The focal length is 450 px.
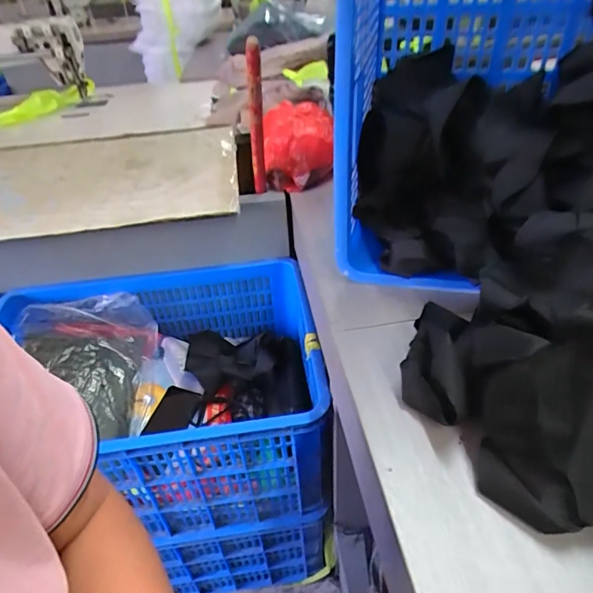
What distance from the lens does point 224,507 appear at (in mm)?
798

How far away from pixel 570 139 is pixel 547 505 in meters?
0.40

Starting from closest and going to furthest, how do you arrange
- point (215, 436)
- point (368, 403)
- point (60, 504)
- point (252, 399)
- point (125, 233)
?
point (60, 504) → point (368, 403) → point (215, 436) → point (252, 399) → point (125, 233)

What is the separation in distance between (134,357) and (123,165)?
1.427ft

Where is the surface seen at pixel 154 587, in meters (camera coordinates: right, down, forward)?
(-0.104, 0.213, 0.330)

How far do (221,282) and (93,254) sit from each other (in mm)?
349

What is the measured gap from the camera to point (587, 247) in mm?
441

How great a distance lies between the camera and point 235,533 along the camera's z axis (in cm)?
82.9

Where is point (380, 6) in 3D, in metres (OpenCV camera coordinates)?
(0.124, -0.428, 0.668)

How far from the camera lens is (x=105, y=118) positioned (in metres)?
1.29

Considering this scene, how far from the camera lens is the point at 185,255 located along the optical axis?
3.293 feet

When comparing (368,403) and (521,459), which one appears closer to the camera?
(521,459)

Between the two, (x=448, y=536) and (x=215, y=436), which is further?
(x=215, y=436)

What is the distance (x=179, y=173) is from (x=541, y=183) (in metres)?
0.65

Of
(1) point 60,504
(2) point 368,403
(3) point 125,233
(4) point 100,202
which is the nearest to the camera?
(1) point 60,504

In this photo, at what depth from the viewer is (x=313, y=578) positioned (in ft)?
3.31

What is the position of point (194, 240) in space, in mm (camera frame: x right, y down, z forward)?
(-222, -123, 987)

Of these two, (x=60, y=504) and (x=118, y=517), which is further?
(x=118, y=517)

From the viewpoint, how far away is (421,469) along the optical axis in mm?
429

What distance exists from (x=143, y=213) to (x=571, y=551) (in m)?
0.74

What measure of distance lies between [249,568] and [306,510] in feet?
0.85

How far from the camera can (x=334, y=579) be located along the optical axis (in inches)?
39.55

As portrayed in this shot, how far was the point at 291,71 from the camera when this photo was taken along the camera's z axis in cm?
122.4
